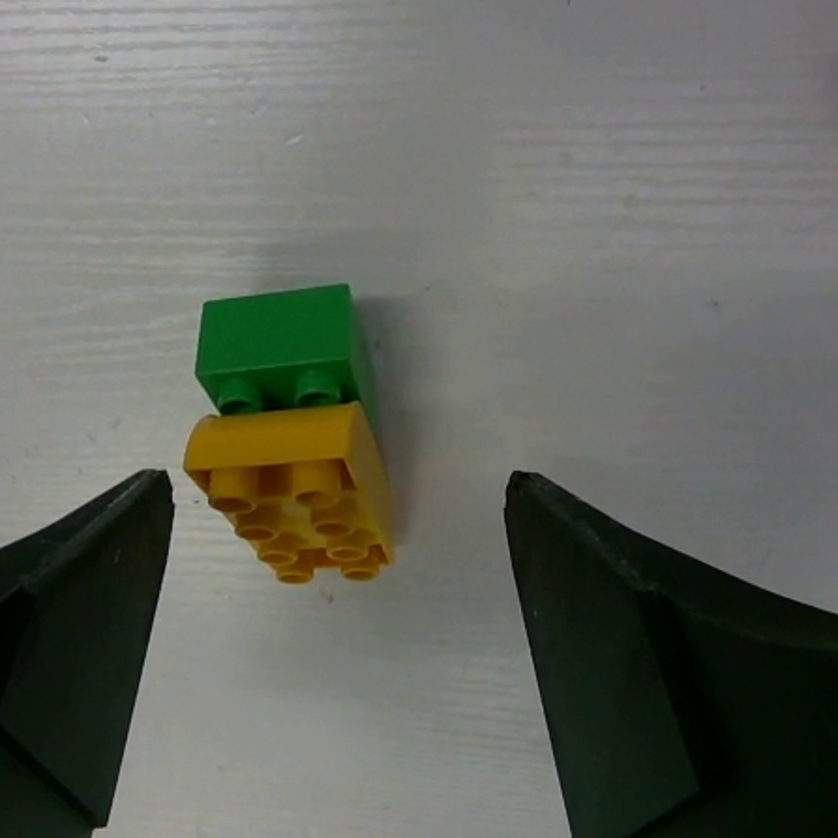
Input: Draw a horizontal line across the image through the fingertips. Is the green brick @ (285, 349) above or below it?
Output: above
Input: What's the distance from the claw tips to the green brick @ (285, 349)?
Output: approximately 3.0 cm
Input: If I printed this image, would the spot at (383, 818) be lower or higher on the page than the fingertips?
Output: lower
